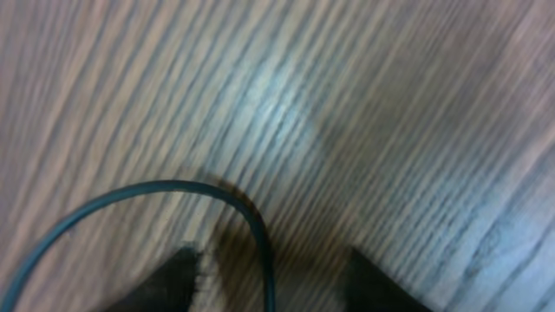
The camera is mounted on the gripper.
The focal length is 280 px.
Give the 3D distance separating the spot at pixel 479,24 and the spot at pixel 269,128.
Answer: Approx. 7.4 centimetres.
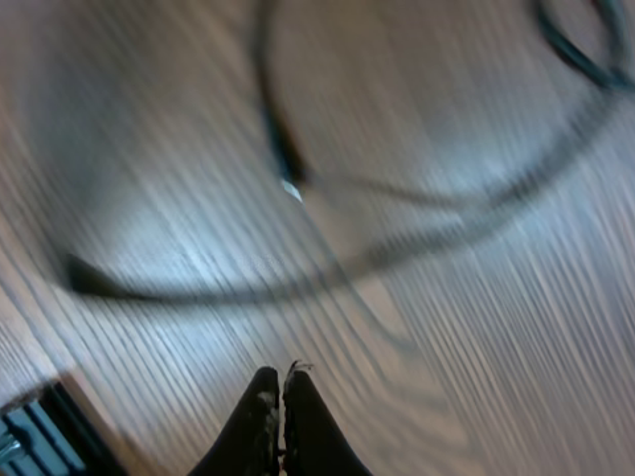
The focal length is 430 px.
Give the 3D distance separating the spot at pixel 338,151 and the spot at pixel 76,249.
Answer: Approx. 15.0 centimetres.
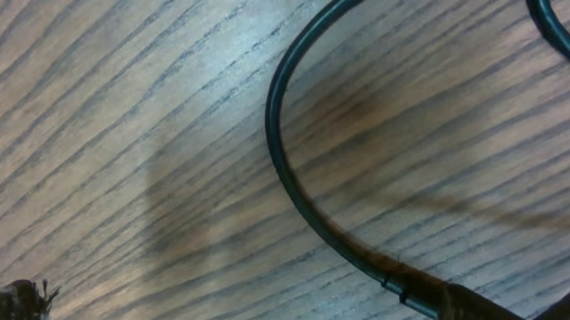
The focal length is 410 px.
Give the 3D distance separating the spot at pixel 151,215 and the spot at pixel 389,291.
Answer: Approx. 9.1 centimetres.
